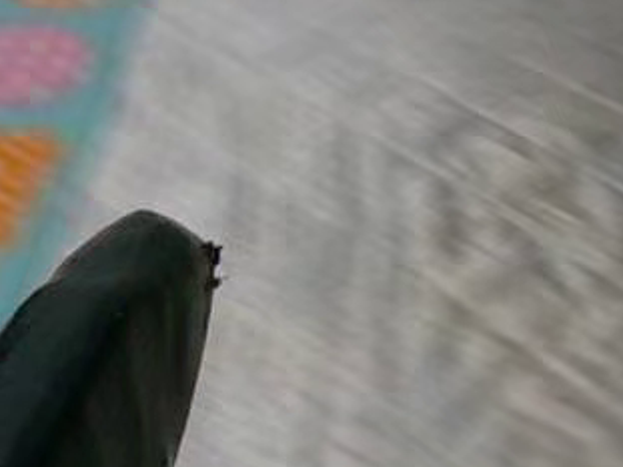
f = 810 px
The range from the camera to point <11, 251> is 0.575 m.
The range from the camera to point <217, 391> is 0.486 m.
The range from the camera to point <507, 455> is 0.448 m.
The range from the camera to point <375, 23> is 0.794 m.
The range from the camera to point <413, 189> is 0.613 m.
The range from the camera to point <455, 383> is 0.484 m.
